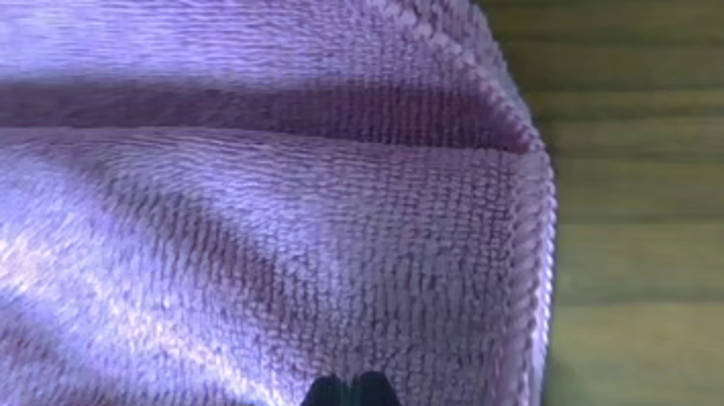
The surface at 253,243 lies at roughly 12.2 centimeters from the camera.
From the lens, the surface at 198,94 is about 12.8 centimeters away.
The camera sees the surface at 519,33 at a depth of 11.9 centimeters.
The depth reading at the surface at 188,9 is 12.3 centimeters.
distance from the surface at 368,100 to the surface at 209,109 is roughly 3.1 centimeters
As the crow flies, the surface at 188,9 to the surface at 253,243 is 4.6 centimeters.
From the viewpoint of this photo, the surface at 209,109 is 12.9 centimeters away.
